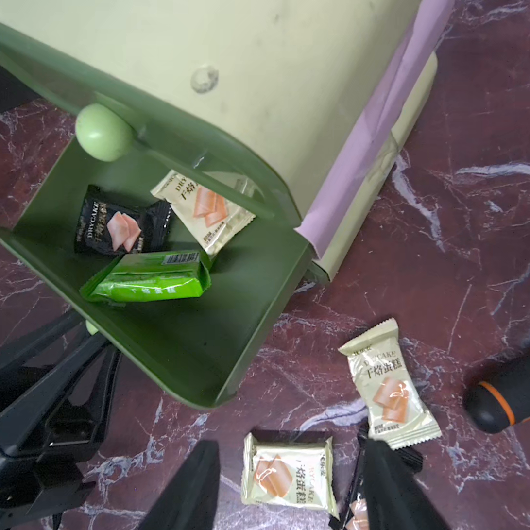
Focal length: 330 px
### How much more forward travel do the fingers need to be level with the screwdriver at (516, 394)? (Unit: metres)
0.111 m

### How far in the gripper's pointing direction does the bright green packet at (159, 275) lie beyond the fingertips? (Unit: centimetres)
12.2 cm

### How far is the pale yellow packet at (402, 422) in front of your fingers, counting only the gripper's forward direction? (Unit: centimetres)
11.8 cm

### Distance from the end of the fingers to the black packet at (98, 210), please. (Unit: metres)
0.250 m

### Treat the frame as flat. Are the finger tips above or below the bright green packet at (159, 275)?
below

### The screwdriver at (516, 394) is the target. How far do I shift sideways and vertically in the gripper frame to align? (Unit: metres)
right by 0.161 m, down by 0.091 m

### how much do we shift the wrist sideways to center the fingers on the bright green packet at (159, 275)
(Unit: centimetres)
left by 8.4 cm

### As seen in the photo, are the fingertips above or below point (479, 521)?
above

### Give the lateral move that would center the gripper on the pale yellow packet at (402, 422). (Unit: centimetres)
right by 8.7 cm

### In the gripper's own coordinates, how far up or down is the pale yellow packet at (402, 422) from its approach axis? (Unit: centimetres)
down by 12.8 cm

